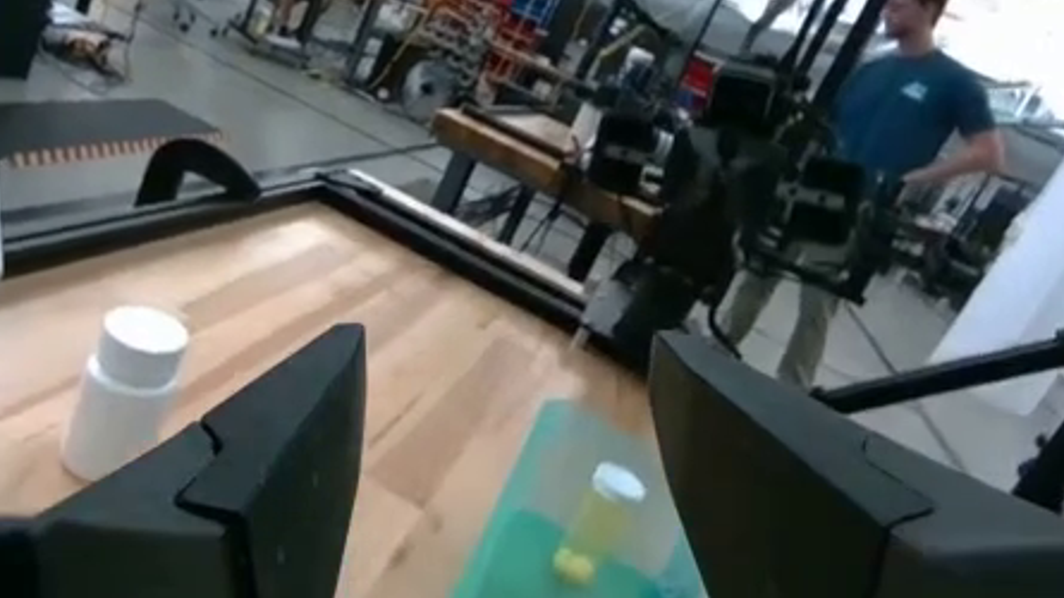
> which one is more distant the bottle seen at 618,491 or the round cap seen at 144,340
the bottle
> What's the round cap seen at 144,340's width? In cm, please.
about 3.3 cm
